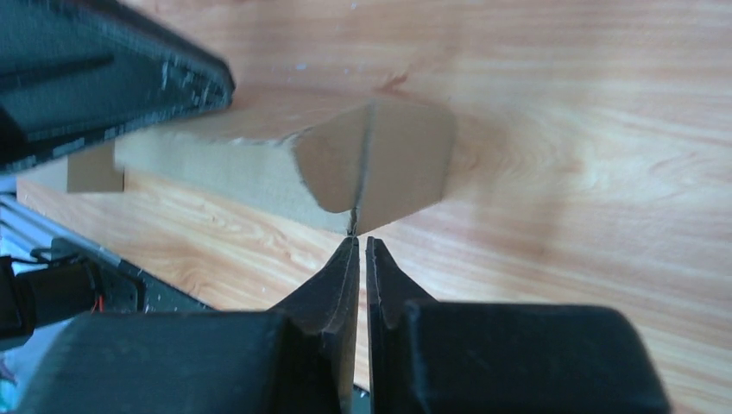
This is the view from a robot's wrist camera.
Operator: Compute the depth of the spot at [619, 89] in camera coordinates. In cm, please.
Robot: Depth: 16.8 cm.
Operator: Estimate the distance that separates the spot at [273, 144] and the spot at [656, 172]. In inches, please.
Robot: Roughly 6.5 in.
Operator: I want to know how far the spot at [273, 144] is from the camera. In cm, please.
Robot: I'd estimate 11.7 cm.
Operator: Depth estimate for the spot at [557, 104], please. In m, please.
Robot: The spot at [557, 104] sits about 0.181 m away.
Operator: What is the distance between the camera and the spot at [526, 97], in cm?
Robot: It's roughly 18.8 cm from the lens.
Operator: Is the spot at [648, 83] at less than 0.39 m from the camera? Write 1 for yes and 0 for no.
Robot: 1
